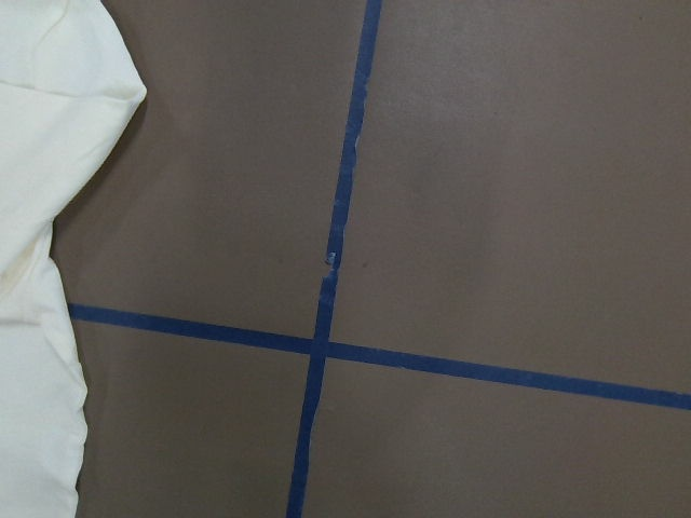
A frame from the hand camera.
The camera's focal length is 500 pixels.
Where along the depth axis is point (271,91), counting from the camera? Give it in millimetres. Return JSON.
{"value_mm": 329}
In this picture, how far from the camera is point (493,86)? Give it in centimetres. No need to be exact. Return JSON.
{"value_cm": 33}
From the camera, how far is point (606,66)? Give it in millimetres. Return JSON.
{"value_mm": 327}
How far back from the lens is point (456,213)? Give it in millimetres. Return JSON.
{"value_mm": 324}
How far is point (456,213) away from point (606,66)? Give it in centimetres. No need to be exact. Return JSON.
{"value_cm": 14}
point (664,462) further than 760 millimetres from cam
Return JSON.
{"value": false}
